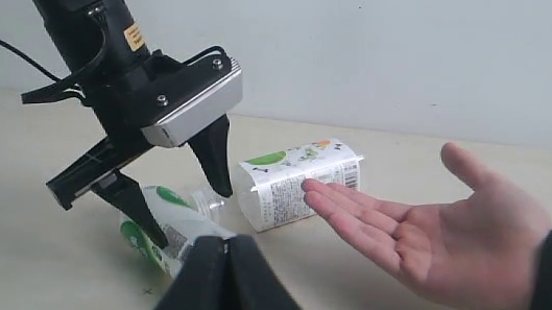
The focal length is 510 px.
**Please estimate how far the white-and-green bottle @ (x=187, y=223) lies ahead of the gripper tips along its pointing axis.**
0.276 metres

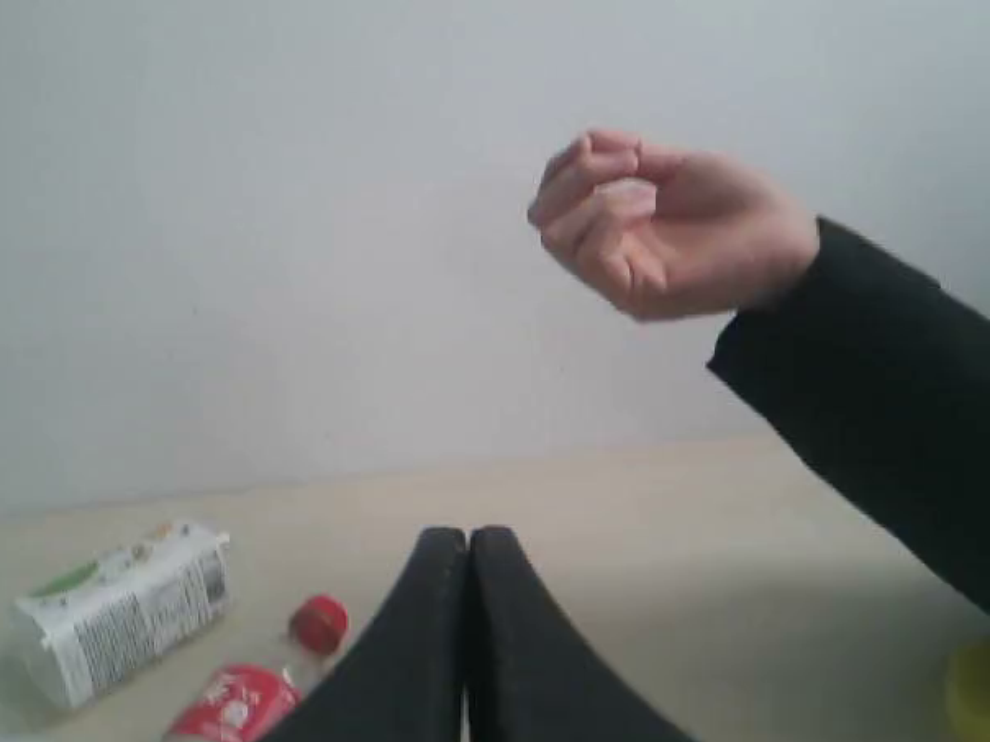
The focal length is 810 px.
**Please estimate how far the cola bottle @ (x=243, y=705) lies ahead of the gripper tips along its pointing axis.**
0.194 metres

